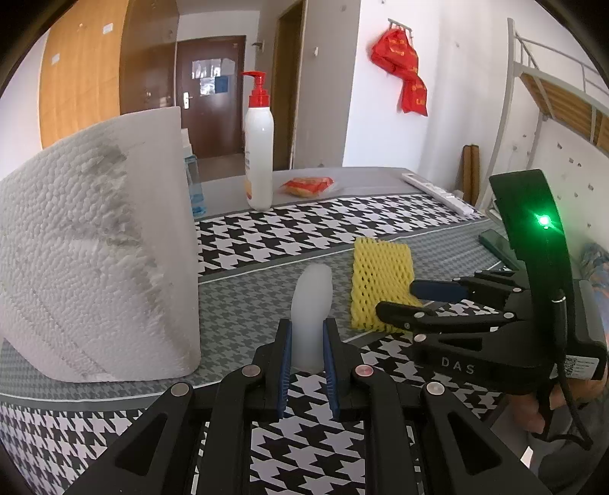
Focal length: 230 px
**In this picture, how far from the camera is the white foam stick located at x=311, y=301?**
About 12.6 cm.

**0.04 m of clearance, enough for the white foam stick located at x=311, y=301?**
Yes.

